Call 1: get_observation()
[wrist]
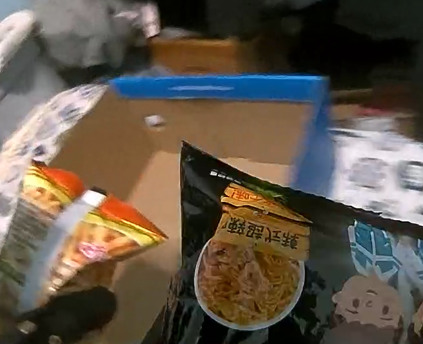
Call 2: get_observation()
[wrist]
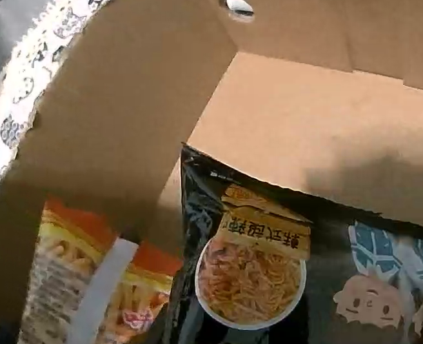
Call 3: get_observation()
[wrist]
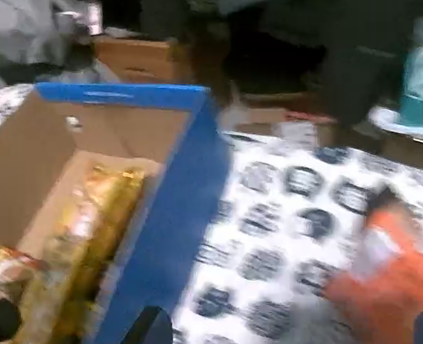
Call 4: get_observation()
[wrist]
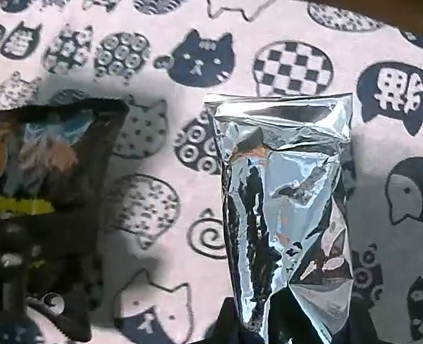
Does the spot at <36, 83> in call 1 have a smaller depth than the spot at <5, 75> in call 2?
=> No
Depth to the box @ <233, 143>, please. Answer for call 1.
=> 399 mm
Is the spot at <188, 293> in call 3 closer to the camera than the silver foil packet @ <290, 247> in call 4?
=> No
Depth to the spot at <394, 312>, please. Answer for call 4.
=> 148 mm
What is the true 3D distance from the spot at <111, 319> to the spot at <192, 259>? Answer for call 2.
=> 67 mm
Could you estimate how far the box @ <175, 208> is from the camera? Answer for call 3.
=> 301 mm
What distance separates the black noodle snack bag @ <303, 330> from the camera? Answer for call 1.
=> 80 mm
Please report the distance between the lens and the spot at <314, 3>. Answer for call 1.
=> 570 mm
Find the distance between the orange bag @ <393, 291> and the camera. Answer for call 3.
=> 212 mm
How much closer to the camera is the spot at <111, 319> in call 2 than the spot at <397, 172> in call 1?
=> 189 mm
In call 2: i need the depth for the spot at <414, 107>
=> 210 mm
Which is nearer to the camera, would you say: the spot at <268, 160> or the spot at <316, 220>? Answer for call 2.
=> The spot at <316, 220>
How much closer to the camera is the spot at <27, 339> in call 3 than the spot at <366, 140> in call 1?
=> 90 mm
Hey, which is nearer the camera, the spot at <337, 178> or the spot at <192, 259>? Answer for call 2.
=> The spot at <192, 259>
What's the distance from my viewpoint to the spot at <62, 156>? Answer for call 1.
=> 361 mm
